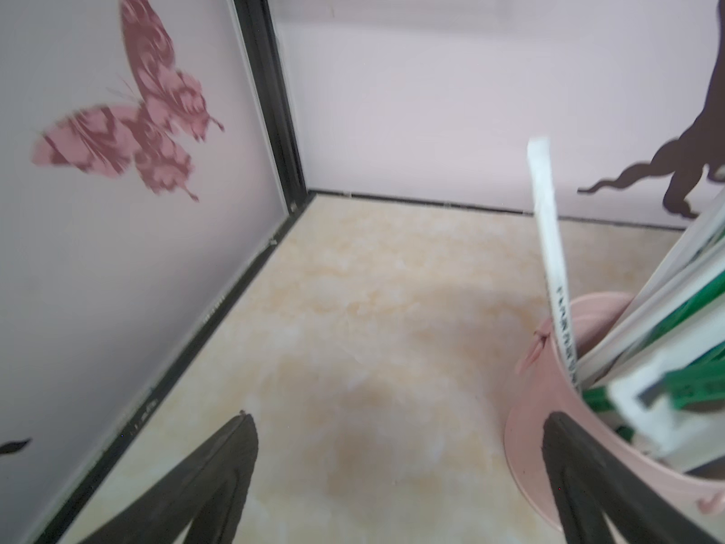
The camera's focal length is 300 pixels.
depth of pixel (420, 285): 13.8 in
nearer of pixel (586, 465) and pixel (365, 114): pixel (586, 465)
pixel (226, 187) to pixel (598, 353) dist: 17.0 in
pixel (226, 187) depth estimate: 16.5 in
